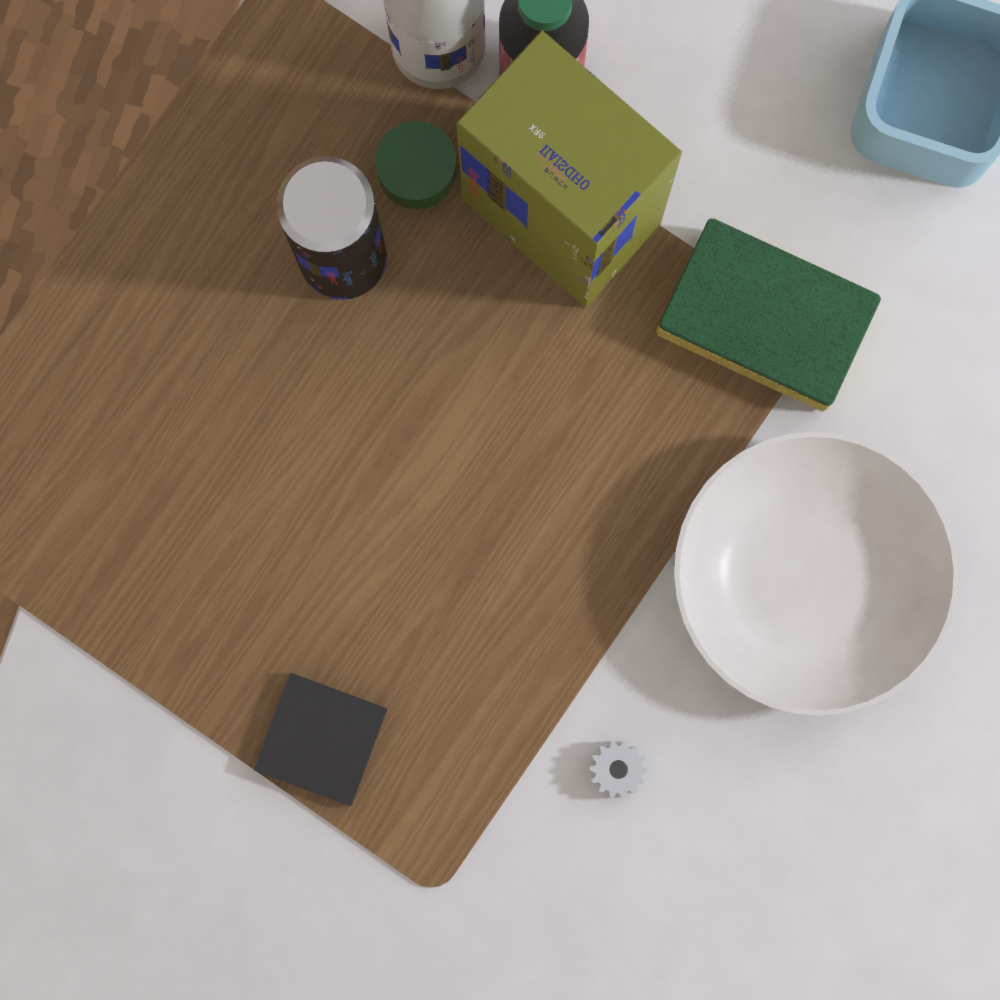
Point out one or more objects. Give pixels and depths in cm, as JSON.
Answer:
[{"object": "tile", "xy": [320, 739], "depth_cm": 124.7}, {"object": "sponge", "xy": [768, 315], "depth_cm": 125.6}]

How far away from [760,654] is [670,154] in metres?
0.307

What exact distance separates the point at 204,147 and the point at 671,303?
0.300m

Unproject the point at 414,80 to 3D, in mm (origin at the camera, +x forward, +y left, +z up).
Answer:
(1297, 52, 254)

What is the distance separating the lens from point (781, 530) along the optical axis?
1268 mm

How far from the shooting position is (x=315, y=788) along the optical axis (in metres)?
1.244

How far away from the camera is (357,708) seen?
1249 millimetres

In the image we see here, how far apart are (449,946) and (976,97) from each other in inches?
23.60

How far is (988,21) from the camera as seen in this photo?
126.7cm

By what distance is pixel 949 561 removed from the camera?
4.052 feet

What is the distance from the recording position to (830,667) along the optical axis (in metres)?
1.253

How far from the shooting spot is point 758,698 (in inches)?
48.19

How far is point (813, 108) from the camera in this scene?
1302 mm

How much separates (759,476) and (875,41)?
28.1 centimetres

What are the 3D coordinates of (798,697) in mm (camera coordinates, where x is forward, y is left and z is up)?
(1236, -173, -114)
